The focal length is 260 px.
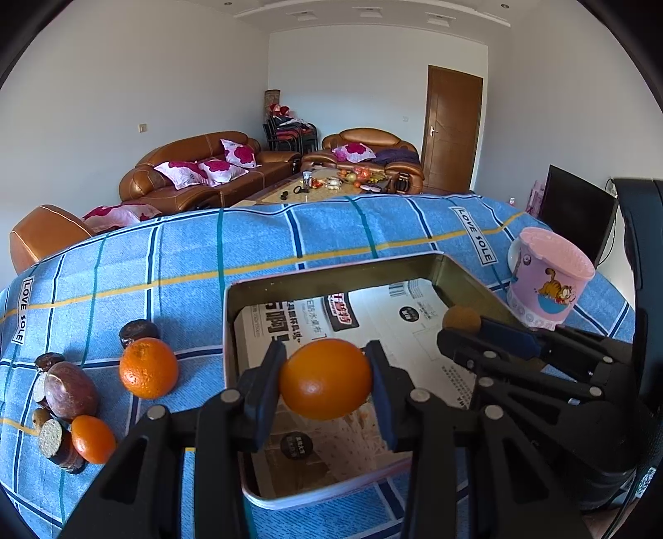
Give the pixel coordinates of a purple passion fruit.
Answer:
(71, 390)

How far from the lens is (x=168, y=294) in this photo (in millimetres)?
209

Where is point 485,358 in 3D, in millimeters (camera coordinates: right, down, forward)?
(80, 37, 103)

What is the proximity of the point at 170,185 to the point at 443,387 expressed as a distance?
2304 millimetres

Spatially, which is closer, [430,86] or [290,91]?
[430,86]

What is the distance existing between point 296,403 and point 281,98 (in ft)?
15.06

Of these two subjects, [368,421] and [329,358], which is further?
[368,421]

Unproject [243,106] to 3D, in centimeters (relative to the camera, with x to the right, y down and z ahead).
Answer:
(-117.9, -259.7, 292.9)

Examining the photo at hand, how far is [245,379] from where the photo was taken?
0.08m

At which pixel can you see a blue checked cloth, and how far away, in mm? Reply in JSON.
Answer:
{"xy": [257, 249], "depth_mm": 241}

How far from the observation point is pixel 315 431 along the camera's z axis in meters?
0.14

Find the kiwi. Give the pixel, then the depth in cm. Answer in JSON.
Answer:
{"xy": [461, 318], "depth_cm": 14.9}

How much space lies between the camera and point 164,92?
1.68 meters

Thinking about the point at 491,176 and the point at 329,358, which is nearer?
the point at 329,358

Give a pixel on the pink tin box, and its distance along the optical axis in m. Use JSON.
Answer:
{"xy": [315, 494], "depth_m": 0.073}

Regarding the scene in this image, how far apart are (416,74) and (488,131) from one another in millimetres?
1401

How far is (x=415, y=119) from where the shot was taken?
313.1 cm

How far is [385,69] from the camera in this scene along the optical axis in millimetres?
2776

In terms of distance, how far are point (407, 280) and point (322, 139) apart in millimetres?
4106

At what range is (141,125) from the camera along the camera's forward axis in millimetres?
1614

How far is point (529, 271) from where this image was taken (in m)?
0.19
